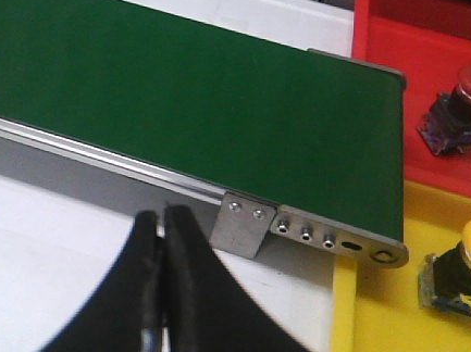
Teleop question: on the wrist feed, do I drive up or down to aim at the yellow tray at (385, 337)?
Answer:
Camera frame says down.
